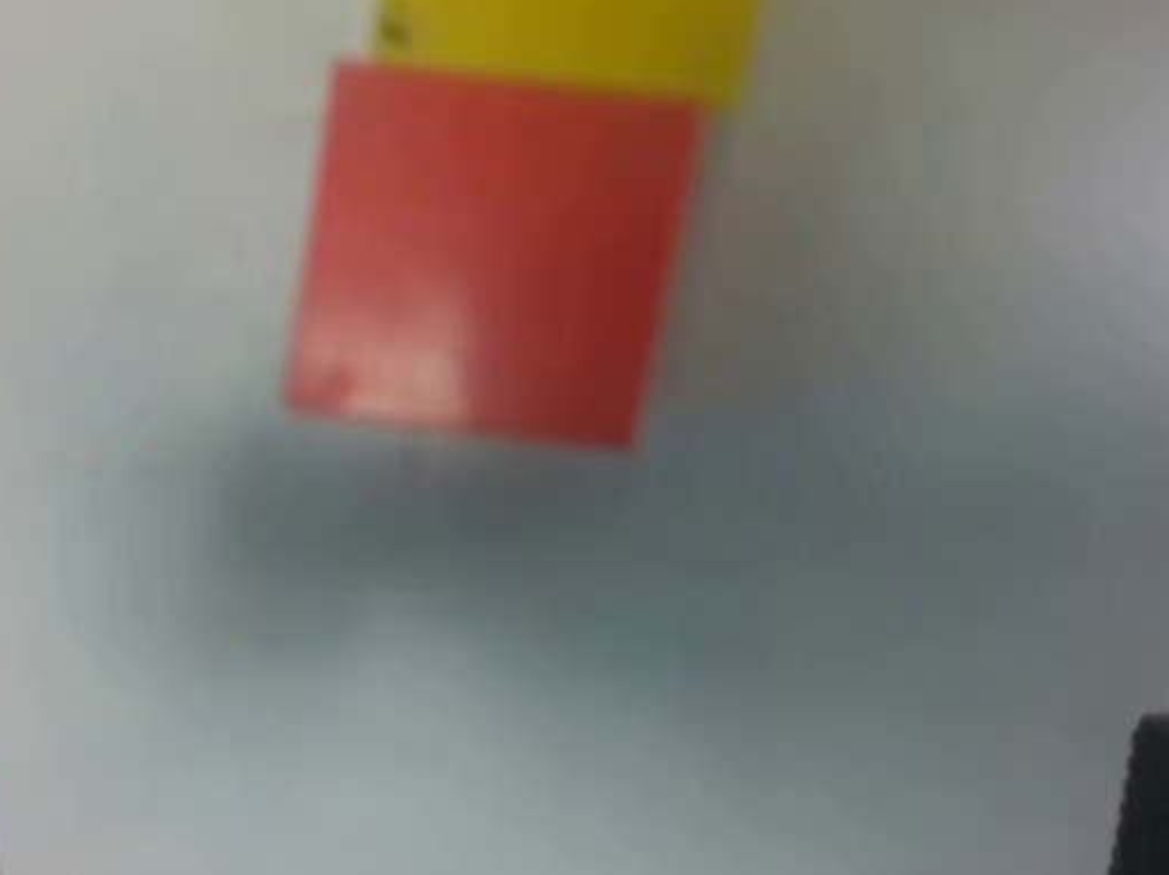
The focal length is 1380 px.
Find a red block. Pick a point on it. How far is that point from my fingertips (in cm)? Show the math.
Where the fingertips would meet: pixel (519, 798), depth ≈ 12.0 cm
Red block: pixel (497, 224), depth ≈ 14.8 cm
Forward = object depth - fingertip depth = 14.8 - 12.0 = 2.8 cm
Right of the fingertips ≈ -0.2 cm
Down from the fingertips ≈ -5.4 cm
Distance = √(forward² + right² + down²) = √(2.8² + (-0.2)² + (-5.4)²) = 6.1 cm
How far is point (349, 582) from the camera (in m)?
0.193
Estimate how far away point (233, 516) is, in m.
0.192
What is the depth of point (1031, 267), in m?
0.182
